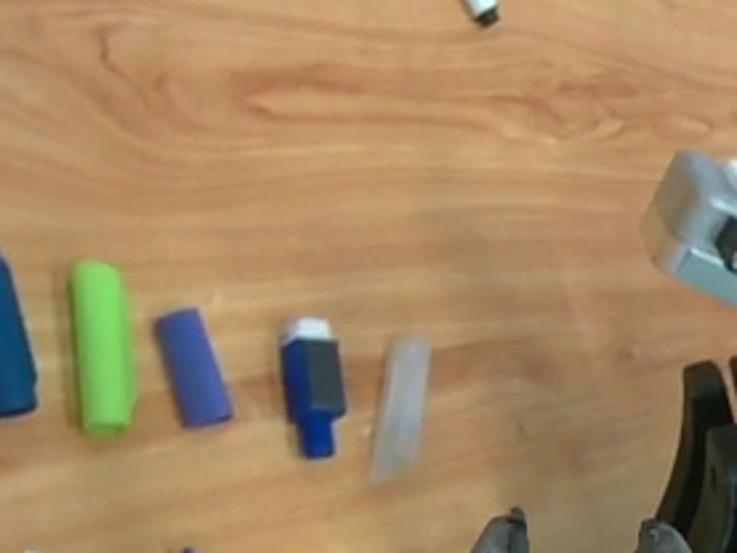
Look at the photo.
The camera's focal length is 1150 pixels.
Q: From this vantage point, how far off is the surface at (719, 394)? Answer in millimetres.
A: 301
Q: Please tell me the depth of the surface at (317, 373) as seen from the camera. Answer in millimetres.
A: 329
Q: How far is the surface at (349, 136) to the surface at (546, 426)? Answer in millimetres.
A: 116
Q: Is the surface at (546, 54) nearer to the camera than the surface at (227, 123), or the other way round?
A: surface at (227, 123)
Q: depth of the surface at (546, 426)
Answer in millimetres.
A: 392
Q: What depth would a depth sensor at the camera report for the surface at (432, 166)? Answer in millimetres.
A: 409
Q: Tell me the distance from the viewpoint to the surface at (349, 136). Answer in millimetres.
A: 390
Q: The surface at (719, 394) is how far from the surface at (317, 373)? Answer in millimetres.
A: 111
